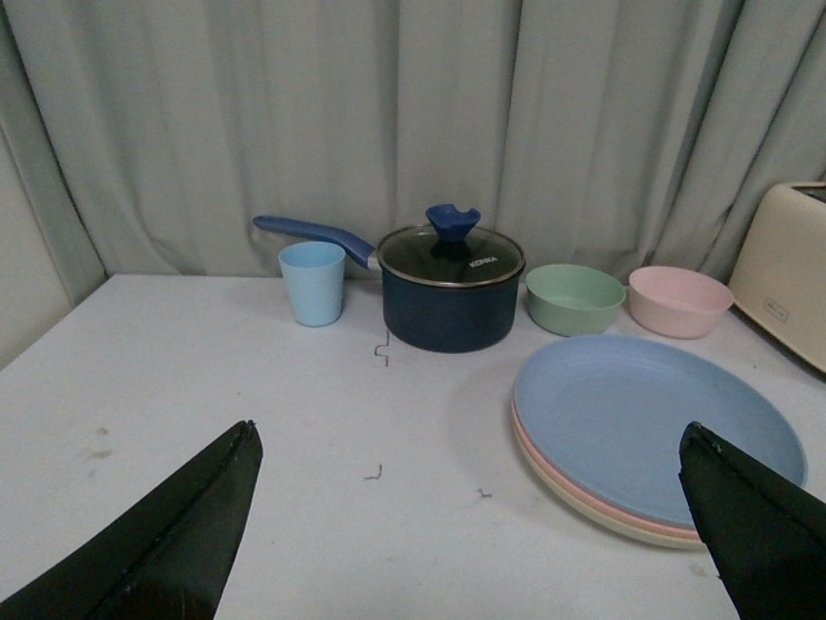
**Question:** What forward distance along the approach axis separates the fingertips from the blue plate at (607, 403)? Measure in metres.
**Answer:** 0.302

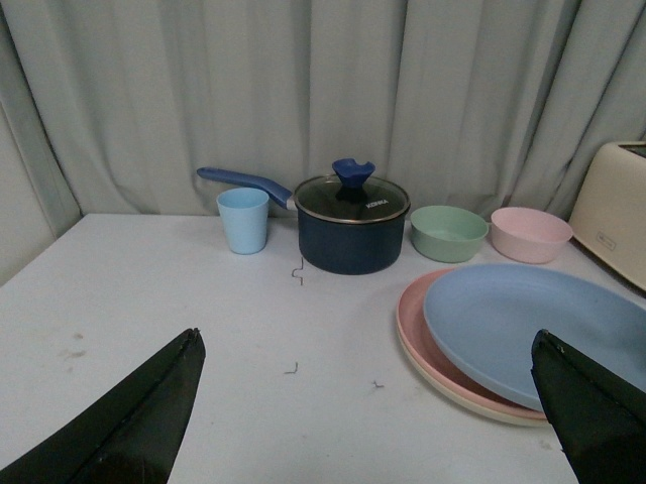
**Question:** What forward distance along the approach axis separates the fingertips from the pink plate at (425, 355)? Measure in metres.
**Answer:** 0.232

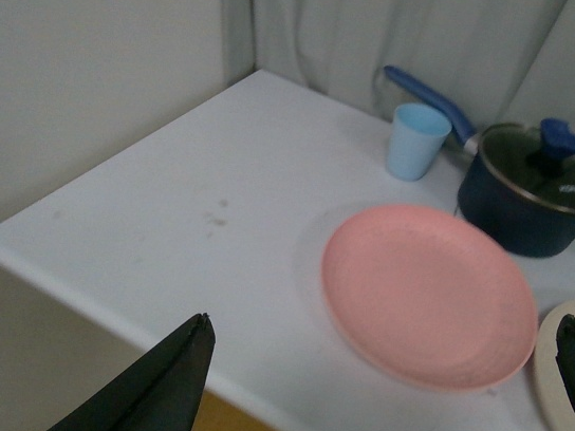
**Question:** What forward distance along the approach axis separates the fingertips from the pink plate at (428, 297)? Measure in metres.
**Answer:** 0.278

